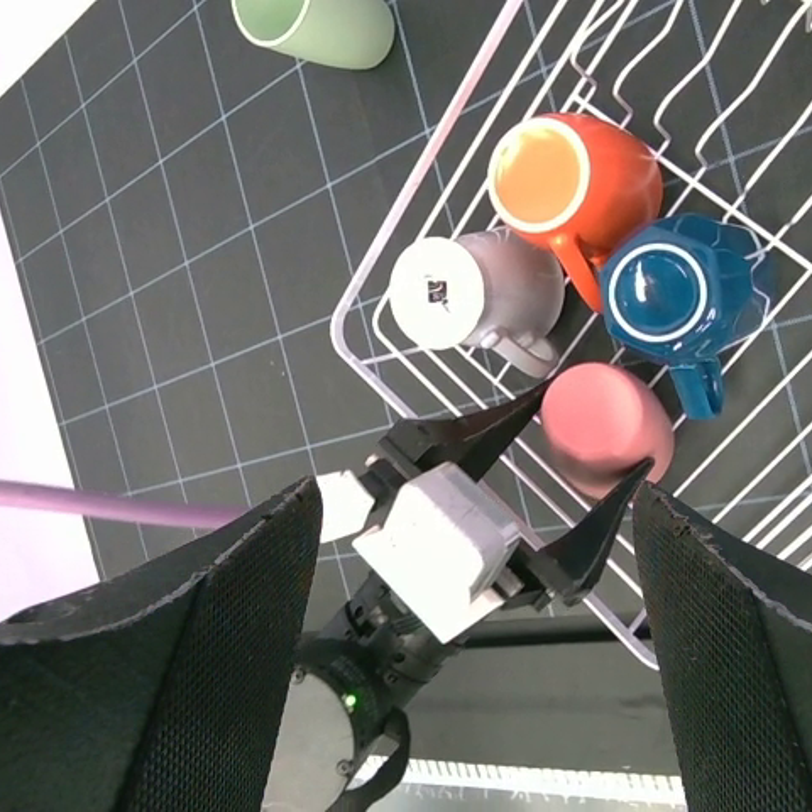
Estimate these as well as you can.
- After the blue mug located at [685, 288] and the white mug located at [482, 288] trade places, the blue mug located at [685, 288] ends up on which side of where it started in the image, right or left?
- Left
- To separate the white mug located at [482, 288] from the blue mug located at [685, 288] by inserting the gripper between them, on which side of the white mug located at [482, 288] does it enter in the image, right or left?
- Right
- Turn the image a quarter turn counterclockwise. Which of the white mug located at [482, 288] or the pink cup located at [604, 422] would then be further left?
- The white mug
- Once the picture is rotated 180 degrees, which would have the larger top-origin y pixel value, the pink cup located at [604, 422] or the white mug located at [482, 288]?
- The white mug
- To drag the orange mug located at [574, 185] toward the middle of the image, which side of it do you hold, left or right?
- Left
